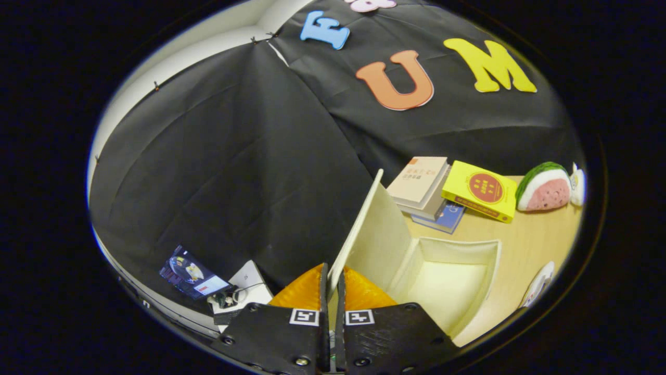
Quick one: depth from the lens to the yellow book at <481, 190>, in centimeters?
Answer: about 38.5 cm
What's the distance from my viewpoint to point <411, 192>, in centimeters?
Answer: about 55.2 cm
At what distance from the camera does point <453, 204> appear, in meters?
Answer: about 0.475 m
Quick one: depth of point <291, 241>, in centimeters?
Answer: about 90.2 cm
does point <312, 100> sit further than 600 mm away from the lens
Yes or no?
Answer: yes
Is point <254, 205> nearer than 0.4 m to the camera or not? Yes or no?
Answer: no
